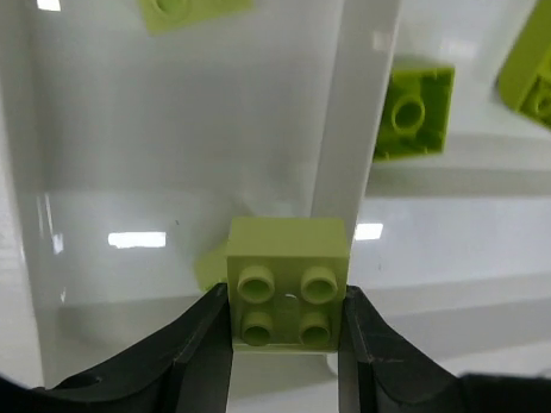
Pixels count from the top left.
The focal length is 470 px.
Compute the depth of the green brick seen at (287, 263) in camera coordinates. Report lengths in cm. I'd estimate 12.0 centimeters.
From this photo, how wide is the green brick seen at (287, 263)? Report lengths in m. I'd estimate 0.031 meters.
